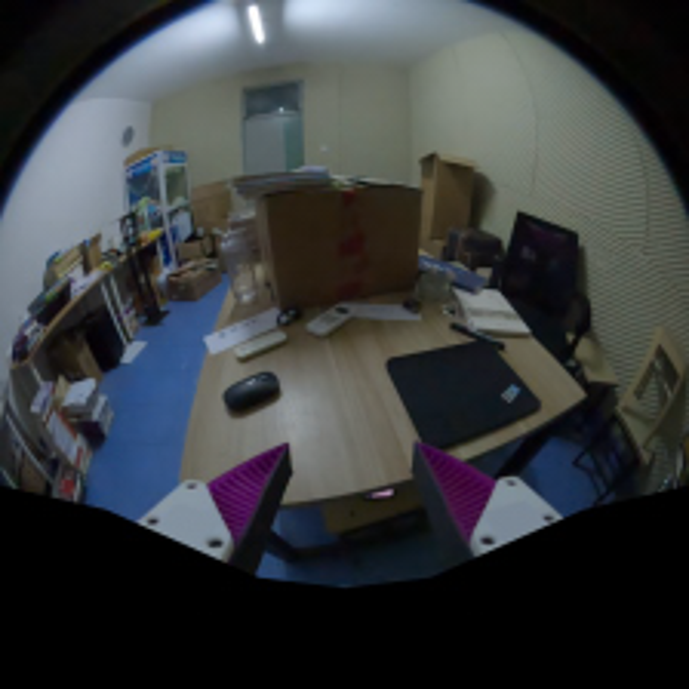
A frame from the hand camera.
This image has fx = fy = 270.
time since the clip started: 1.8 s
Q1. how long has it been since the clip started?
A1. 1.8 s

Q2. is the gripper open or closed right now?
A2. the gripper is open, with its two fingers spread apart.

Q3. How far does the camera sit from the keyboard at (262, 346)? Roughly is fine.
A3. Around 0.55 m.

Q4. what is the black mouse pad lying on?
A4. the wooden table

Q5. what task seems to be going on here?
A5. maybe moving the mouse onto the mouse pad

